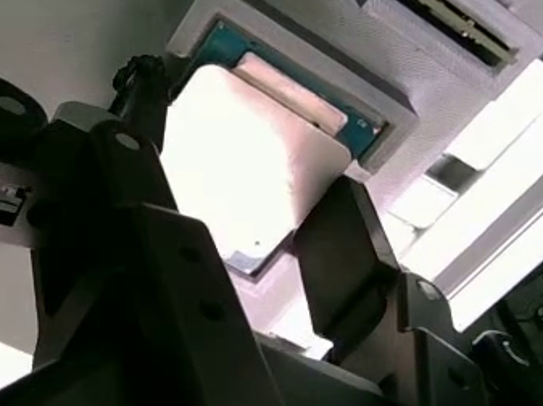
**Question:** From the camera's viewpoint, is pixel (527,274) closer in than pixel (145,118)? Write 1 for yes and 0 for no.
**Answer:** 0

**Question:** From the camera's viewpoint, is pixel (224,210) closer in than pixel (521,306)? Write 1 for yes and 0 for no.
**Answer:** 1

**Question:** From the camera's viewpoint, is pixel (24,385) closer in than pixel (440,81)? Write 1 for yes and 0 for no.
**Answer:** 1

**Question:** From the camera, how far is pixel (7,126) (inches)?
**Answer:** 3.9 inches from the camera.

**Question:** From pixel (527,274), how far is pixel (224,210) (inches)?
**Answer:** About 4.0 inches, straight-line.

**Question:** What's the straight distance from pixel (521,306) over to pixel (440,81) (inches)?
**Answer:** Roughly 48.9 inches in a straight line.

